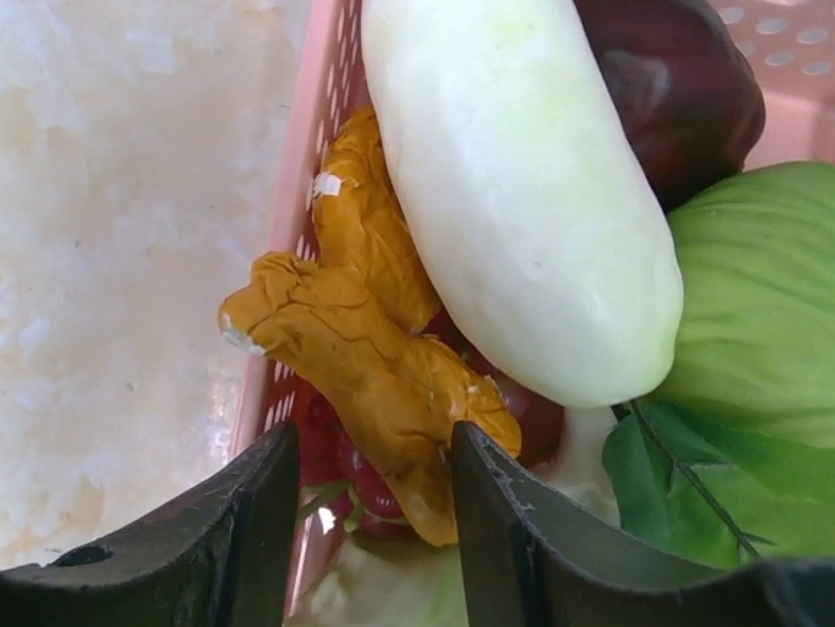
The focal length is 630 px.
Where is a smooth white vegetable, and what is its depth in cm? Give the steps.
Pixel: (533, 214)
Edge pixels: (411, 234), (627, 144)
Size in the image = √((627 − 411)² + (234 − 144)²) = 234 px
Physical size ≈ 5.1 cm
Depth = focal length × physical size / size in the image = 630 × 5.1 / 234 = 13.7 cm
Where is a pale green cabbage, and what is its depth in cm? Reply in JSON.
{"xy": [822, 335], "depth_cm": 15.4}
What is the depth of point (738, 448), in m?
0.149
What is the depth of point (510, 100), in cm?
12.8
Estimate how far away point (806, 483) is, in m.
0.142
